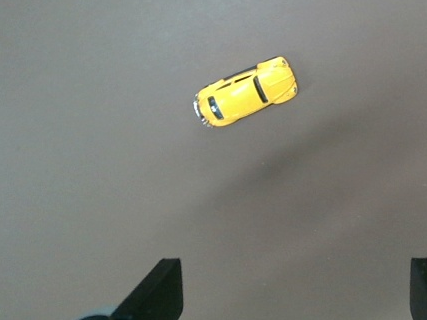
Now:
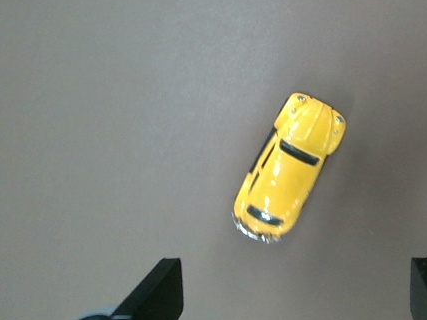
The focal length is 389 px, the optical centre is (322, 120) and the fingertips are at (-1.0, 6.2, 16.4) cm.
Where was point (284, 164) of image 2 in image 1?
[248, 89]
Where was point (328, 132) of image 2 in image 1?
[283, 92]
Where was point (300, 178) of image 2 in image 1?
[250, 102]
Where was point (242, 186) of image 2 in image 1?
[212, 84]
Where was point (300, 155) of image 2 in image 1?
[260, 91]
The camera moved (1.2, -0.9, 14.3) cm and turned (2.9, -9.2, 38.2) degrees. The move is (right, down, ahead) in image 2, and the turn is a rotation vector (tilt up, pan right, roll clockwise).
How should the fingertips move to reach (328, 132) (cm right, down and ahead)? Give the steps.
Match in image 1: (283, 92)
Lens distortion: small, but there's too little parallax to triangulate reliably
Depth by eye ≈ 26.9 cm
Right of the camera = (x - centre x) · depth / focal length = (328 - 322) · 26.9 / 389 = 0.4 cm
Down from the camera = (y - centre y) · depth / focal length = (132 - 120) · 26.9 / 389 = 0.8 cm
From the fingertips = (right, down, depth) - fingertips = (0.4, 0.8, 26.9) - (-1.0, 6.2, 16.4) = (1.4, -5.4, 10.5) cm
If I closed now, would that point be between the fingertips? no
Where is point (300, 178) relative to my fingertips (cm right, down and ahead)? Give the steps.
Match in image 1: (250, 102)
Lens distortion: small
Without the rotation = (250, 102) rotated by (-2.9, 9.2, -38.2) degrees = (319, 148)
Parallax in y = 148 - 178 = -30 px
Pixels from centre = 148 - 120 = 28 px
Depth = (focal length · move down - pixels from centre · move ahead) / parallax = (389 · (-0.9) - 28 · 14.3) / (-30) = (-350.1 - 400.4) / (-30) = -750.5 / (-30) = 25.0 cm
Right of the camera = (x - centre x) · depth / focal length = (300 - 322) · 25.0 / 389 = -1.4 cm
Down from the camera = (y - centre y) · depth / focal length = (178 - 120) · 25.0 / 389 = 3.7 cm
From the fingertips = (right, down, depth) - fingertips = (-1.4, 3.7, 25.0) - (-1.0, 6.2, 16.4) = (-0.4, -2.5, 8.6) cm
If I closed now, would that point be between the fingertips? no
